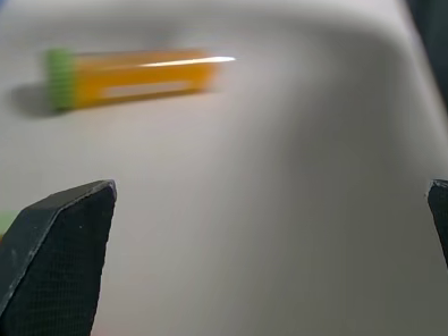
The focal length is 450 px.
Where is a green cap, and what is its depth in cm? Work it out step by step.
Location: (59, 59)
Endpoints: (58, 49), (64, 109)
Apparent span = √((64 − 58)² + (109 − 49)²) = 60 px
Actual span ≈ 3.3 cm
Distance = focal length × actual span / apparent span = 450 × 3.3 / 60 = 24.8 cm
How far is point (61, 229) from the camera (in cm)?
7.3
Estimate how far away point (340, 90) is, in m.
0.335
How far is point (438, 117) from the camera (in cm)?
33.8
